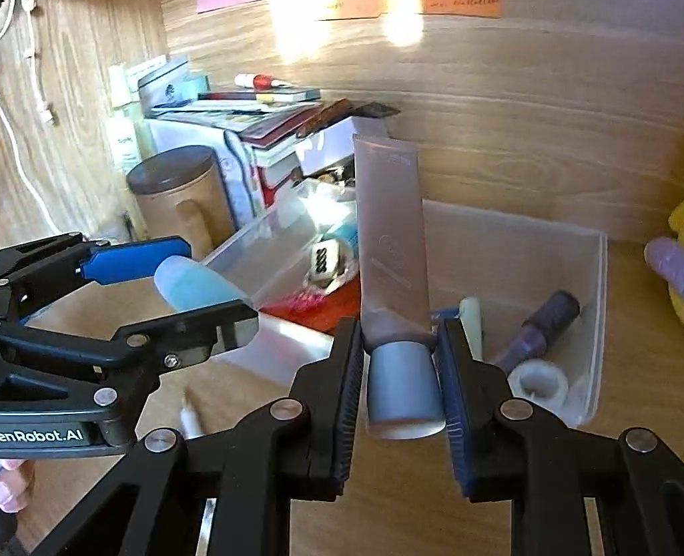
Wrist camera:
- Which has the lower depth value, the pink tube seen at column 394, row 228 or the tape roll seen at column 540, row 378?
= pink tube
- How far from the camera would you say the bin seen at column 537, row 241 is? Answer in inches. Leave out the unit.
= 10.9
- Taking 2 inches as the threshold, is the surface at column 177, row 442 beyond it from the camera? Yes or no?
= yes
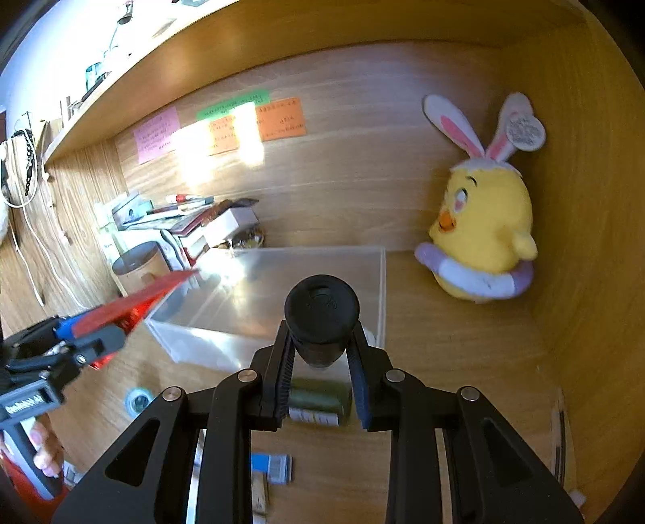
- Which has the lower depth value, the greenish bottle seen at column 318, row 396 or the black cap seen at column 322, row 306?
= black cap
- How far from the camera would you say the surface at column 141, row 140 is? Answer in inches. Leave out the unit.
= 15.2
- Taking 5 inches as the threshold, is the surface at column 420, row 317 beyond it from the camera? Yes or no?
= yes
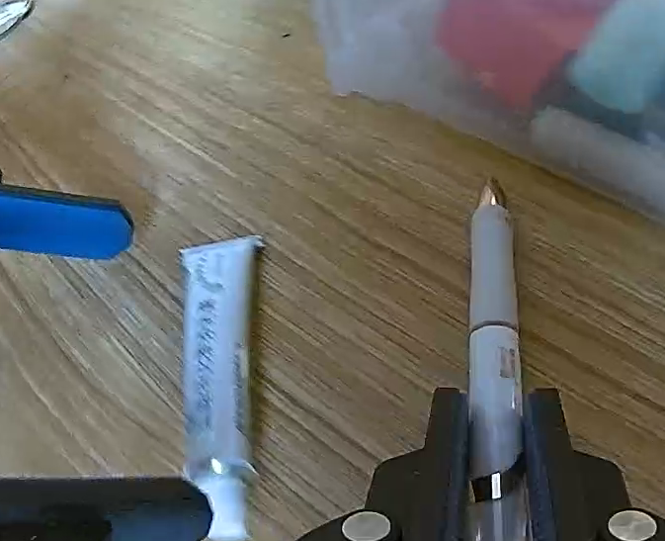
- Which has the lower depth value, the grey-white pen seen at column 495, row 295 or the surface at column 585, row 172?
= grey-white pen seen at column 495, row 295
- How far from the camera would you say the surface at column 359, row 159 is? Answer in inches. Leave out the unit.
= 7.6
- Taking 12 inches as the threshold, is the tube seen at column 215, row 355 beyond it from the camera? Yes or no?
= no
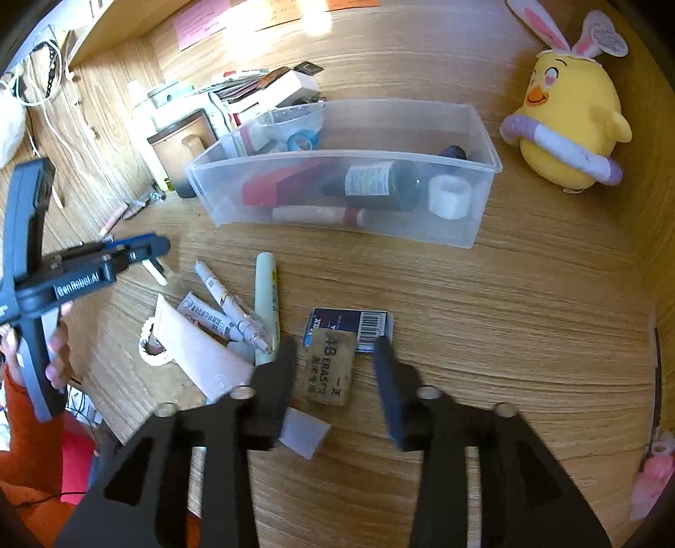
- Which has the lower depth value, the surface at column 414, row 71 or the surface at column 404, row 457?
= surface at column 404, row 457
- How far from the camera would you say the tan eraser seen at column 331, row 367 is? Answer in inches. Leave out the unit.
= 5.2
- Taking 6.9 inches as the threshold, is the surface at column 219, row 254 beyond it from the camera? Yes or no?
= yes
